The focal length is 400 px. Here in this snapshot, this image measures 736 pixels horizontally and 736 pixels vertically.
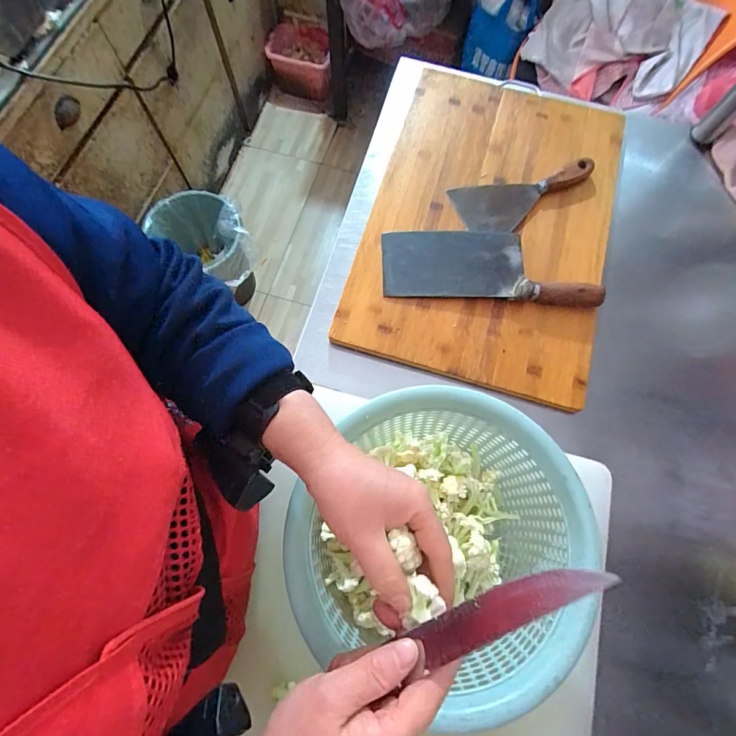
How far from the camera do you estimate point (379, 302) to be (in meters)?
0.530

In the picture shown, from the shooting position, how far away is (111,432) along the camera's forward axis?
0.195 m

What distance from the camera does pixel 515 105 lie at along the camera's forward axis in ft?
2.035

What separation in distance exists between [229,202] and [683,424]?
1145 mm

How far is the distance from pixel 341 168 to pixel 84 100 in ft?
2.818

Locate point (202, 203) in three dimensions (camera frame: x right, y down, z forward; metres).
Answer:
(-0.467, -0.466, 1.125)

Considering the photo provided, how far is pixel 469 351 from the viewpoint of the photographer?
514 millimetres

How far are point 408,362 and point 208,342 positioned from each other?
285 millimetres

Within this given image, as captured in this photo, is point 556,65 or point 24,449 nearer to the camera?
point 24,449

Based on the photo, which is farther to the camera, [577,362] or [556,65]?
[556,65]

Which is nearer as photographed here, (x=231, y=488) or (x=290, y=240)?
(x=231, y=488)

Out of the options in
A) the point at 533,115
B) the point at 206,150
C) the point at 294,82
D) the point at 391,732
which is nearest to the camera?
the point at 391,732

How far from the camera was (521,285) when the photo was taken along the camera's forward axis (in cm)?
51.7

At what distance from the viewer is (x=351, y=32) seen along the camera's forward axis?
1257 mm

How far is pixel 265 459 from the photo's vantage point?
12.08 inches

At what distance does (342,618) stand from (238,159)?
162.5 cm

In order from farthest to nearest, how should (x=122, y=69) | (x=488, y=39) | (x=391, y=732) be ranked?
1. (x=488, y=39)
2. (x=122, y=69)
3. (x=391, y=732)

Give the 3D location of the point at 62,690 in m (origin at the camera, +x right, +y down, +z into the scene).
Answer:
(-0.123, 0.130, 0.160)

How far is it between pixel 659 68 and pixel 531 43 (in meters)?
0.272

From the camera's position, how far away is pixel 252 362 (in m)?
0.288

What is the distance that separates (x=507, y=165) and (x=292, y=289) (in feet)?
3.139

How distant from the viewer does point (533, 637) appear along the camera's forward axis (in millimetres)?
357

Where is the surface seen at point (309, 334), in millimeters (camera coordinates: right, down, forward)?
(-79, -46, 536)
